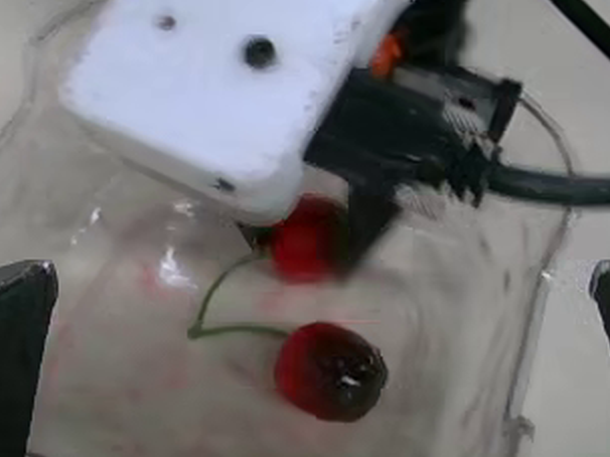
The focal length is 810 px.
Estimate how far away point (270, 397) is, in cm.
24.3
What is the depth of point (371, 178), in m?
0.143
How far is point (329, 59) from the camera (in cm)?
13.4
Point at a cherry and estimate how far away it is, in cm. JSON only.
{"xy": [329, 373], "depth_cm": 23.1}
